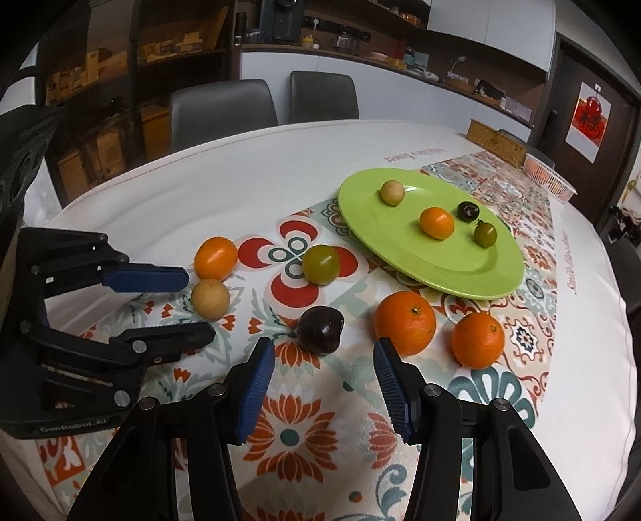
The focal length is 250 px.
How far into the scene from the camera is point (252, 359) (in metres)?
0.100

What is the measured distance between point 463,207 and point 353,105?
3.536 ft

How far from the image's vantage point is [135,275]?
0.116 meters

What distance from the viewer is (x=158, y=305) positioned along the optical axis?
0.154 m

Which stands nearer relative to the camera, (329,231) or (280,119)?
(329,231)

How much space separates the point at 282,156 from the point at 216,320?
0.962 feet

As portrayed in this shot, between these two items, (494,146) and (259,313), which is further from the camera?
(494,146)

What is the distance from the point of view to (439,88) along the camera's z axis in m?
1.387

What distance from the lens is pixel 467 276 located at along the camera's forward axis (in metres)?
0.192

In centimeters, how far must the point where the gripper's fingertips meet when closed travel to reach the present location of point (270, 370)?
3.4

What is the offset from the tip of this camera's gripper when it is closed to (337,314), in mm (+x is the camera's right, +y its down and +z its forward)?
(7, -14, 16)

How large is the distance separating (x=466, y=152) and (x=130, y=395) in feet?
2.754

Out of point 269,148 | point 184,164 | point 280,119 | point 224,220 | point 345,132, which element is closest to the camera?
point 224,220

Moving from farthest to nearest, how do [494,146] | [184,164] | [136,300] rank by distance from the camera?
[494,146] > [184,164] > [136,300]

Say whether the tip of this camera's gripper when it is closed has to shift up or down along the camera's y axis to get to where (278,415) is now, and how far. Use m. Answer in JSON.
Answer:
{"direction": "down", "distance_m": 0.040}

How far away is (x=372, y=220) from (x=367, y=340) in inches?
4.74

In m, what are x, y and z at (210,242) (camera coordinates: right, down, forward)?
(-0.082, -0.024, 0.165)

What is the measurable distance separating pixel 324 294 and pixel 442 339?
0.094m

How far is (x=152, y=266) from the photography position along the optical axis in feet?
0.421

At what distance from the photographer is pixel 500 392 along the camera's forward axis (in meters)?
0.133

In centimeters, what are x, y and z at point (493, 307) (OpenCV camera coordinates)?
(15.6, 2.9, 18.9)

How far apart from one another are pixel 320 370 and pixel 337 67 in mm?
1345

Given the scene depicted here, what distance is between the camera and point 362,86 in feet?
3.538

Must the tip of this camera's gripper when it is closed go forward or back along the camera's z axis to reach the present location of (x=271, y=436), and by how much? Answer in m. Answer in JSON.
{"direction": "back", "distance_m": 0.019}

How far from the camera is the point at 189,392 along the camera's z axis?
0.118 m

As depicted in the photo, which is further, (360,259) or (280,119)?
(280,119)

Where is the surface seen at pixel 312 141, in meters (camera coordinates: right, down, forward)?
(-0.023, -0.253, 0.416)
